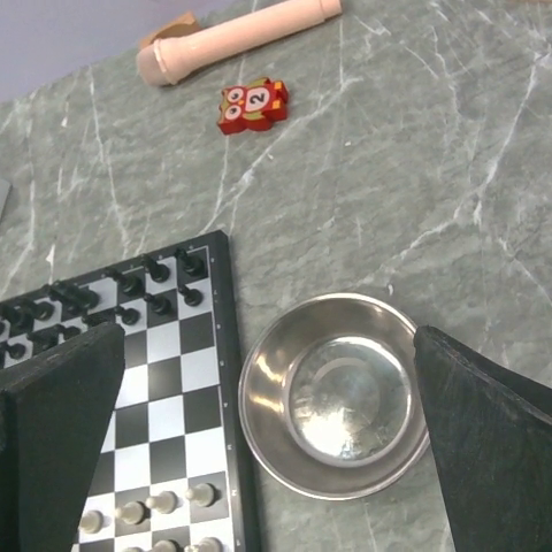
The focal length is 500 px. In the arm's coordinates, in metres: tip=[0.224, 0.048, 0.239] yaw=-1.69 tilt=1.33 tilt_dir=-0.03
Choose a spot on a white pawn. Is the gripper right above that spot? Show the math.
White pawn: pixel (162, 503)
Spot straight below the gripper: (391, 435)
Error right in the picture: about -0.164 m
Error up in the picture: about -0.043 m
Picture right, in the arm's axes = (cos(yaw), sin(yaw)) = (cos(-1.69), sin(-1.69)) = (-0.119, -0.993)
Picture up, in the arm's axes = (-sin(yaw), cos(yaw)) = (0.993, -0.119)
Move = error right * picture right + error up * picture up = -0.164 * (-0.119, -0.993) + (-0.043) * (0.993, -0.119) = (-0.023, 0.168) m
New position = tip + move = (0.224, 0.048) + (-0.023, 0.168) = (0.201, 0.216) m
Length of the move = sqrt((-0.023)^2 + 0.168^2) = 0.170 m
Lined up (within 0.02 m)? 0.170 >= 0.02, so no
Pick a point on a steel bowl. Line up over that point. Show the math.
Steel bowl: pixel (335, 430)
Spot straight below the gripper: (391, 435)
Error right in the picture: about -0.041 m
Error up in the picture: about 0.005 m
Picture right, in the arm's axes = (cos(yaw), sin(yaw)) = (cos(-1.69), sin(-1.69)) = (-0.119, -0.993)
Picture up, in the arm's axes = (-sin(yaw), cos(yaw)) = (0.993, -0.119)
Move = error right * picture right + error up * picture up = -0.041 * (-0.119, -0.993) + 0.005 * (0.993, -0.119) = (0.010, 0.040) m
New position = tip + move = (0.224, 0.048) + (0.010, 0.040) = (0.234, 0.088) m
Length of the move = sqrt(0.010^2 + 0.040^2) = 0.041 m
Lined up to begin with (within 0.02 m)? 0.041 >= 0.02, so no
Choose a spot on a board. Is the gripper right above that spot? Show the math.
Board: pixel (173, 449)
Spot straight below the gripper: (391, 435)
Error right in the picture: about -0.165 m
Error up in the picture: about -0.005 m
Picture right, in the arm's axes = (cos(yaw), sin(yaw)) = (cos(-1.69), sin(-1.69)) = (-0.119, -0.993)
Picture up, in the arm's axes = (-sin(yaw), cos(yaw)) = (0.993, -0.119)
Move = error right * picture right + error up * picture up = -0.165 * (-0.119, -0.993) + (-0.005) * (0.993, -0.119) = (0.015, 0.164) m
New position = tip + move = (0.224, 0.048) + (0.015, 0.164) = (0.239, 0.212) m
Length of the move = sqrt(0.015^2 + 0.164^2) = 0.165 m
Lined up (within 0.02 m)? 0.165 >= 0.02, so no
